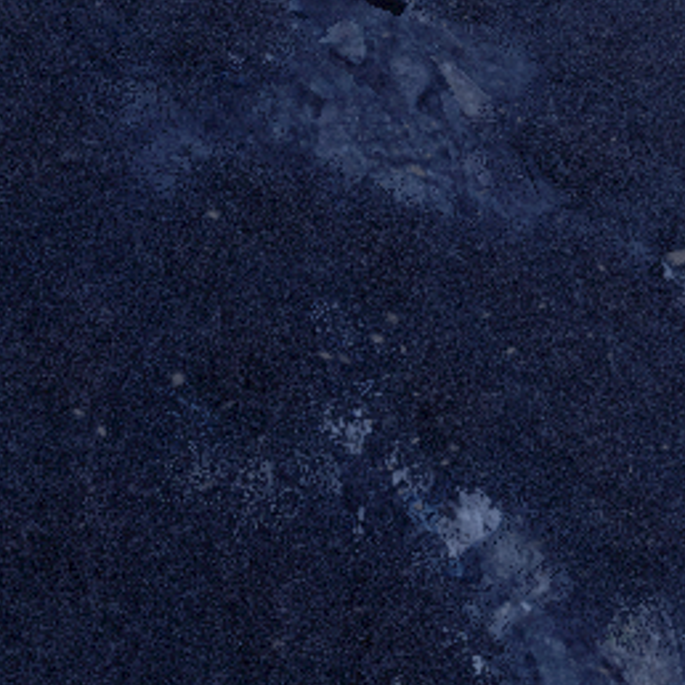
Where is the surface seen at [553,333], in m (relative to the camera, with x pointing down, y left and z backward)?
(-0.09, -1.08, -4.74)

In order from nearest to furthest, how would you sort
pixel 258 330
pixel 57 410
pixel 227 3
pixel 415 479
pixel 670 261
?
pixel 57 410 < pixel 258 330 < pixel 415 479 < pixel 227 3 < pixel 670 261

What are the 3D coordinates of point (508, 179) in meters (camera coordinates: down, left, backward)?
(-1.18, -1.12, -6.03)

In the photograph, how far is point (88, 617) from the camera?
120 inches

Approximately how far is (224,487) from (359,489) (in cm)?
80

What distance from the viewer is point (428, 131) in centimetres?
583

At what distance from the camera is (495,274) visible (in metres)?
4.94

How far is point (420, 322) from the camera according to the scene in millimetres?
4610

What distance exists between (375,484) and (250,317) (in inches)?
37.2

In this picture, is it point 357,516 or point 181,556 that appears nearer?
point 181,556

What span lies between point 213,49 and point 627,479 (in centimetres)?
336

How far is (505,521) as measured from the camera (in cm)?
462

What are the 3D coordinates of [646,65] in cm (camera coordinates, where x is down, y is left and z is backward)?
(-235, -248, -719)

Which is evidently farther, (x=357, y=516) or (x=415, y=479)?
(x=415, y=479)

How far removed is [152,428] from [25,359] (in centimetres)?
61

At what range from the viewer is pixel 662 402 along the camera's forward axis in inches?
207

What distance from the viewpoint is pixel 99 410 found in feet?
11.1

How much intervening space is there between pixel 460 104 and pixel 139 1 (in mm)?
2594

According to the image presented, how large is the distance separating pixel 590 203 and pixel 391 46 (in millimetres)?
1819

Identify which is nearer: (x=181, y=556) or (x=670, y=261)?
(x=181, y=556)

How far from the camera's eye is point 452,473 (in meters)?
4.60

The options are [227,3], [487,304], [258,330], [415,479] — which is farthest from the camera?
[227,3]

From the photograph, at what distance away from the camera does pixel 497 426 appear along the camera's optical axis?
453 centimetres
